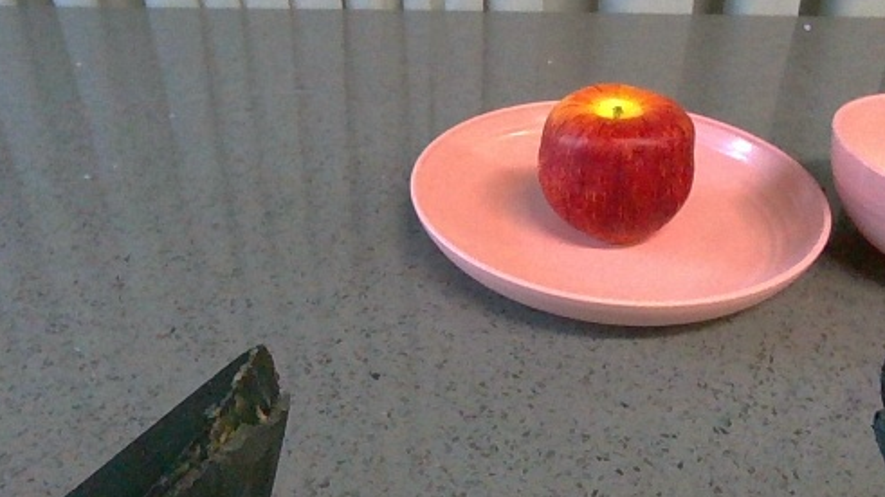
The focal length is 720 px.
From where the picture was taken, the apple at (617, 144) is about 30.3 cm away.
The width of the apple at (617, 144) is 7.0 cm.
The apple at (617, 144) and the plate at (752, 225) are 9.3 cm apart.
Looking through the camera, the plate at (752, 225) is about 34.8 cm away.
